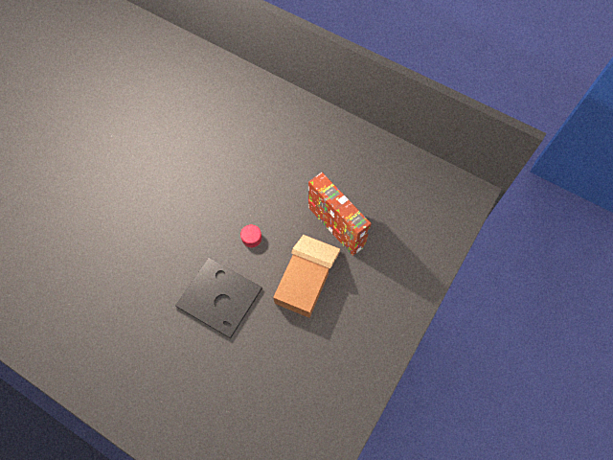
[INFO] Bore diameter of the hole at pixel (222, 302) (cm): 3.5
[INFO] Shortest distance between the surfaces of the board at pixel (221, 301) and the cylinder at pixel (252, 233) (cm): 6.4
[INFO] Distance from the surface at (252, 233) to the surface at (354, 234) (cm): 22.9
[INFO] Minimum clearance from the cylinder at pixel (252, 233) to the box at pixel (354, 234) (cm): 12.2
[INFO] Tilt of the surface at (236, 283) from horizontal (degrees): 0
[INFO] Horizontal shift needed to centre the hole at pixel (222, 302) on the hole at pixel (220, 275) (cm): 5.9
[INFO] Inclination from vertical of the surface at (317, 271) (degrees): 90
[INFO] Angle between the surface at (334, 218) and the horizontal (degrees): 89
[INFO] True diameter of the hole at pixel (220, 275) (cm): 2.2
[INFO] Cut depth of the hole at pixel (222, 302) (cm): 0.8
